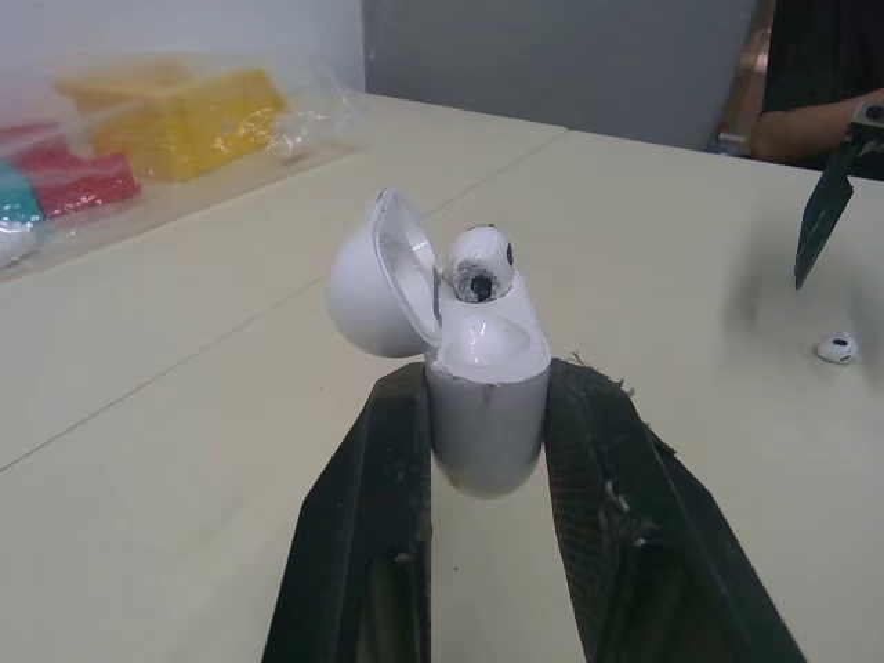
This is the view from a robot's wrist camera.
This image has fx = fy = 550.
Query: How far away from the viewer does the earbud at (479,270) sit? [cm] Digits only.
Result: 8.9
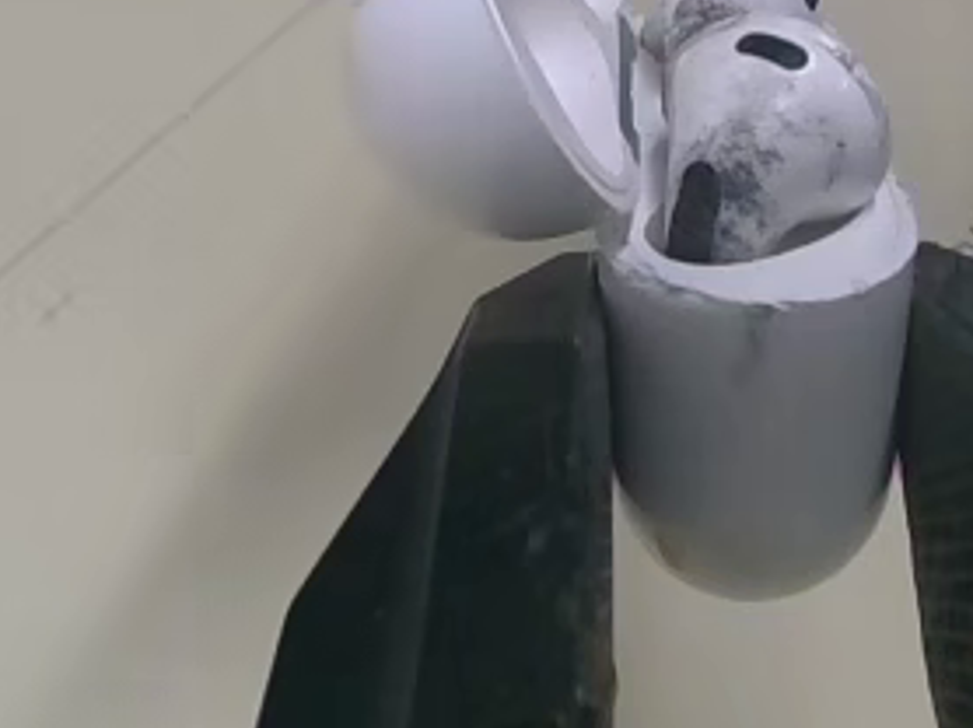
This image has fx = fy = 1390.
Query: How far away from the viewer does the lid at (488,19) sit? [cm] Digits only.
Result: 8.2
